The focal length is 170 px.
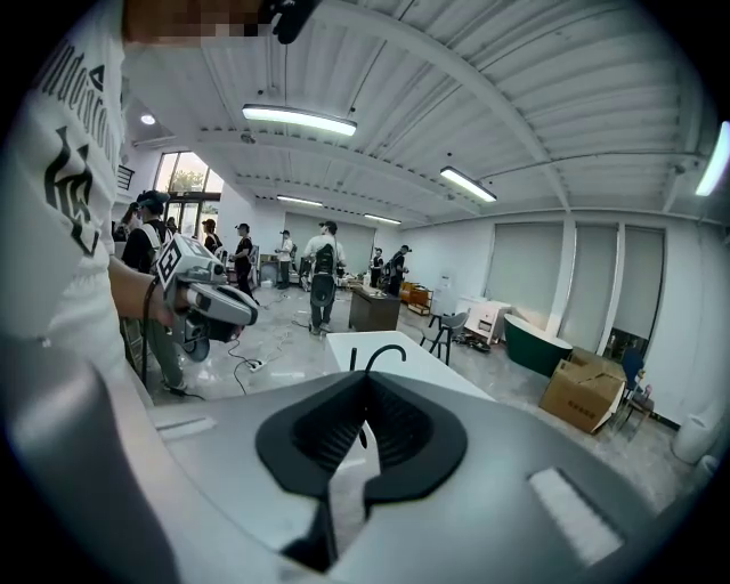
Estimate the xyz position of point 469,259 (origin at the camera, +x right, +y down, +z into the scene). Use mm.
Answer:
(2605, -746, 4008)

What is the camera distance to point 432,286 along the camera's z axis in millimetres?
5014

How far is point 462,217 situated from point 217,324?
16.528 ft

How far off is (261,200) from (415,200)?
483.5 cm

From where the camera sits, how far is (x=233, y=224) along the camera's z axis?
4859 millimetres

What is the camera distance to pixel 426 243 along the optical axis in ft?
17.50

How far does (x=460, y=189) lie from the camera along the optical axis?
291.9cm

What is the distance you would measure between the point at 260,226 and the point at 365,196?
3595mm

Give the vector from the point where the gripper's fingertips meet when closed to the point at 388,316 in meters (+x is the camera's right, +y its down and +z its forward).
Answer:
(0.312, 0.354, 2.371)

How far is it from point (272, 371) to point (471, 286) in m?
4.37

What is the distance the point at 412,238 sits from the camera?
5.76 m

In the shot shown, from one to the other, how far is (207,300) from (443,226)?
555.5cm

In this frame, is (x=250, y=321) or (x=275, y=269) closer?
(x=250, y=321)

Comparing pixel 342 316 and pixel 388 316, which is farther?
pixel 342 316

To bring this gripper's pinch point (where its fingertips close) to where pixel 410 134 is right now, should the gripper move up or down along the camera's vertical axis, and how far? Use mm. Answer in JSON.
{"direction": "up", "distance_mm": 2035}

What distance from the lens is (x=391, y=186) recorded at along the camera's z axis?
3.46 m

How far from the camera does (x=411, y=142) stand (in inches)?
74.77

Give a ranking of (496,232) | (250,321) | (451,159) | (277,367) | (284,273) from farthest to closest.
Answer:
(284,273) > (496,232) > (451,159) > (277,367) > (250,321)

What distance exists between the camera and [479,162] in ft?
6.29

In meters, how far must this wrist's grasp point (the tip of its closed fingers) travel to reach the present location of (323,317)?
2.71

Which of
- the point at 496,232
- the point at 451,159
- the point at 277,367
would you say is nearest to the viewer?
the point at 277,367

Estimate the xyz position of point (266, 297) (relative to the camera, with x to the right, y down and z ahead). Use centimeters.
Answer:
(-265.1, 22.3, 414.4)

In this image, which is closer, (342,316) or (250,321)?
(250,321)

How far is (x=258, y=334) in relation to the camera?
2.24 m

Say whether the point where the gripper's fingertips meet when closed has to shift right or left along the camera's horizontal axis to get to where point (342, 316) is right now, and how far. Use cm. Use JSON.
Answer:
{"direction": "left", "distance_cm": 49.5}

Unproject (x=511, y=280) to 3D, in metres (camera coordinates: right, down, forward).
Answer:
(3.127, -0.187, 3.106)

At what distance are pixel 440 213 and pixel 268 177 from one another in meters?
4.76
